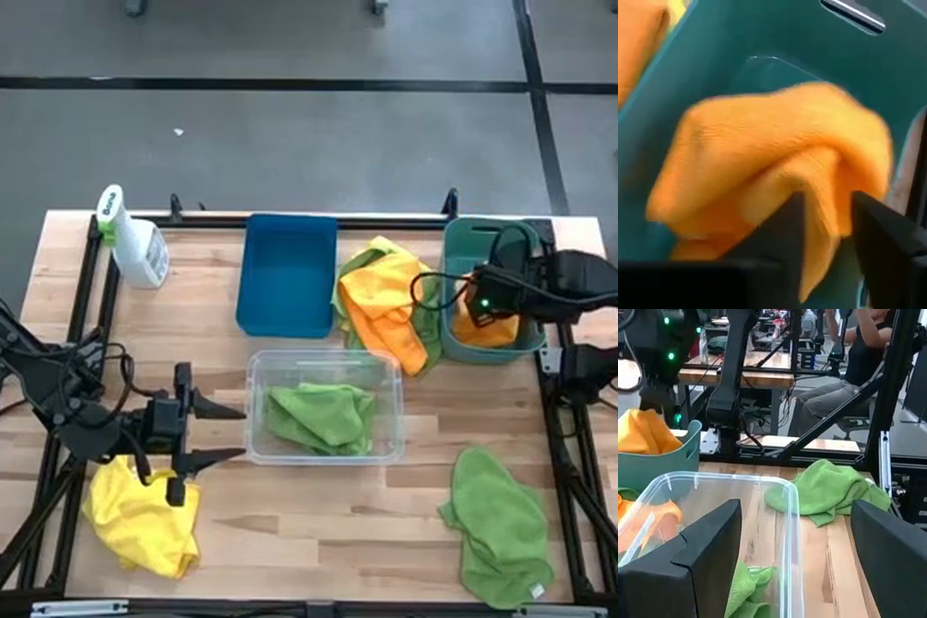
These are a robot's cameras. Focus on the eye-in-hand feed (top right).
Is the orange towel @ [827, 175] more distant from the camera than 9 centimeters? yes
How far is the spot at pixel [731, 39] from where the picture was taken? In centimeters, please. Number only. 24.9
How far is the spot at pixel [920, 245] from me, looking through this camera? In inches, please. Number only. 2.4
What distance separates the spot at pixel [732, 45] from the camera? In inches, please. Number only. 10.1
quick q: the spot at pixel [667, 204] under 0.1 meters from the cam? no
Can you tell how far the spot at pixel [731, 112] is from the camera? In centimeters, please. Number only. 14.3
